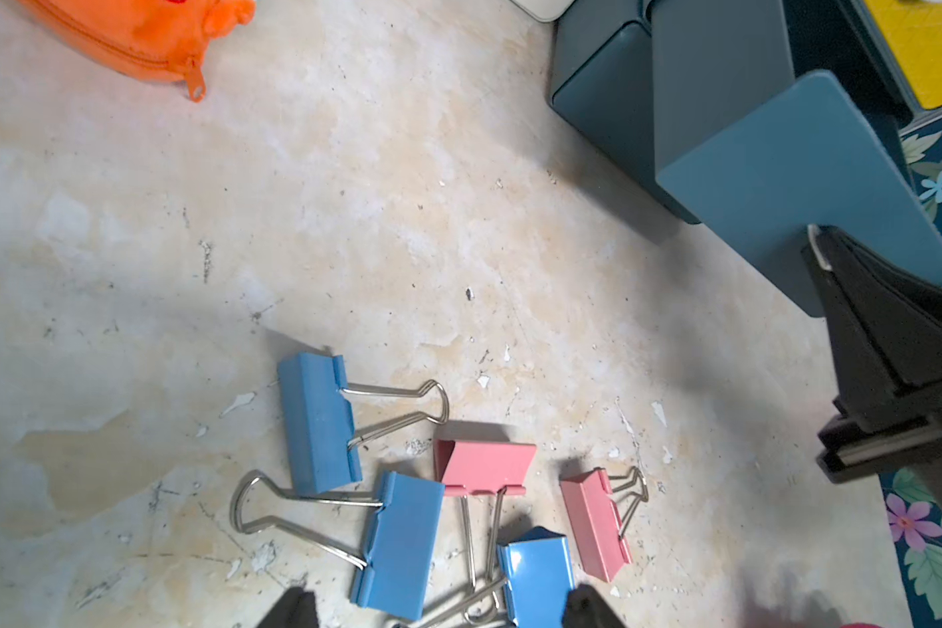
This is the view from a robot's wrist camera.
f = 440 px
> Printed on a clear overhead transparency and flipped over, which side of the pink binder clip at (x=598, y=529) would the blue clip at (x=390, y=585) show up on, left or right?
Right.
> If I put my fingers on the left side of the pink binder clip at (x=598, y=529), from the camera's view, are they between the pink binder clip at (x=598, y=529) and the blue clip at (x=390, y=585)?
Yes.
